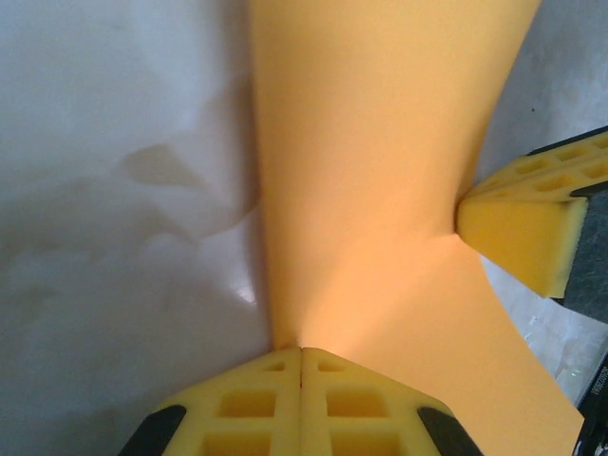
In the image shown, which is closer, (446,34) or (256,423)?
(256,423)

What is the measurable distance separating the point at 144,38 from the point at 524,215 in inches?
4.36

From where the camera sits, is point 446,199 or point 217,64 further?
point 446,199

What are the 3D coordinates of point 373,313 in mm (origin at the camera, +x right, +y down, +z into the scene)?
(23, 25, 112)

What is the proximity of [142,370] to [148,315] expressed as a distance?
1.1 centimetres

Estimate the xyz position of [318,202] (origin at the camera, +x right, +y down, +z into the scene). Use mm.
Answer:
(5, -7, 89)

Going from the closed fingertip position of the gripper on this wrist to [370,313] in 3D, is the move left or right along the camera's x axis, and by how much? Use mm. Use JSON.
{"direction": "right", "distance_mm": 21}

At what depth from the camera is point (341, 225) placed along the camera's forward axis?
95 mm

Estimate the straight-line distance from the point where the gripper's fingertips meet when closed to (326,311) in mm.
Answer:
16

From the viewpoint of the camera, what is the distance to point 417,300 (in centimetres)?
12.8

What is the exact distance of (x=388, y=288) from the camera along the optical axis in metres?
0.115

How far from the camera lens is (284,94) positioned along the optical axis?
77 mm

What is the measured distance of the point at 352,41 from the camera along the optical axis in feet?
0.280

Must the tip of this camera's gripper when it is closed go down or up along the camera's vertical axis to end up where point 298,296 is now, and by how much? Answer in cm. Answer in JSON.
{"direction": "up", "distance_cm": 1.8}

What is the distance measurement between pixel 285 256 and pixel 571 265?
0.282ft

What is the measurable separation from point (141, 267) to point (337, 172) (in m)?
0.049

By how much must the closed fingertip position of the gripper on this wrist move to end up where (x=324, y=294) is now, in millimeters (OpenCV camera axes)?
(6, -18, 2)

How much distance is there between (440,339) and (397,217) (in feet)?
0.202

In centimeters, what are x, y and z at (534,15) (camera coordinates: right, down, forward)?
(9.7, -8.8, 15.1)

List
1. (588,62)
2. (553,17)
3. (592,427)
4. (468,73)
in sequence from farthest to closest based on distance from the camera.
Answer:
(592,427)
(588,62)
(553,17)
(468,73)

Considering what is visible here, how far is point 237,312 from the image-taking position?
8.2 centimetres

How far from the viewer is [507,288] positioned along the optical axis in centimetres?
18.1

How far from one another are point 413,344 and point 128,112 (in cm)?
11.4

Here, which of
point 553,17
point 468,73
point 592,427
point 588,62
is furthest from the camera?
point 592,427

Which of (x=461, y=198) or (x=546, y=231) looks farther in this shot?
(x=461, y=198)

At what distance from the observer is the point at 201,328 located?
0.253 feet

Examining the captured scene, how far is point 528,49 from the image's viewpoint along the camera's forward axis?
15.4 centimetres
